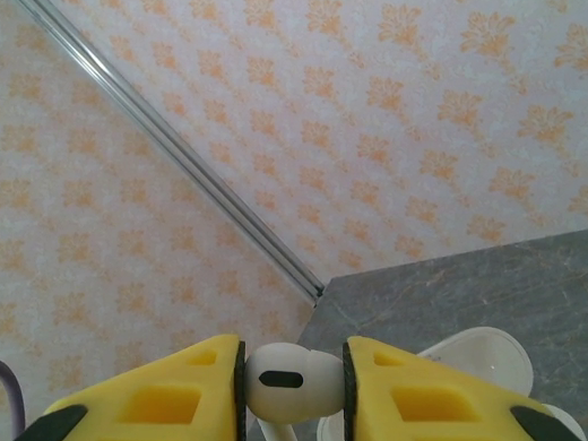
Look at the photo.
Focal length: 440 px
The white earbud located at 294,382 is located 0.010 m from the end effector's fingertips.
